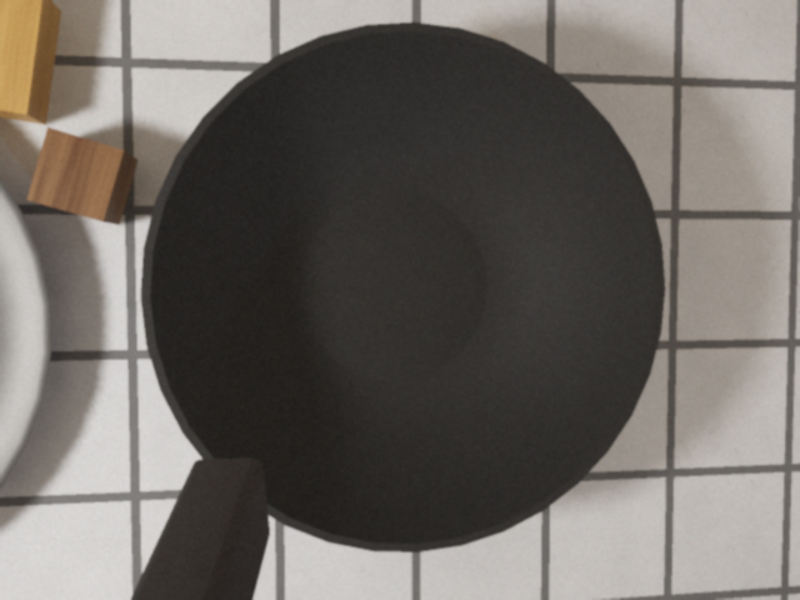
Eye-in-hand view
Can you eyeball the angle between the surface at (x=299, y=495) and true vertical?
27 deg
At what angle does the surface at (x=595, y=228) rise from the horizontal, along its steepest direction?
57 deg
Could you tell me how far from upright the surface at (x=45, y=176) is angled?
90 deg
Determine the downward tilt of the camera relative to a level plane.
81 deg
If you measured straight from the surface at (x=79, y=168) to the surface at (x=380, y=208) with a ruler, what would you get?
10.9 cm
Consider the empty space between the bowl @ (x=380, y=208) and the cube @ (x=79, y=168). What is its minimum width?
2.9 cm
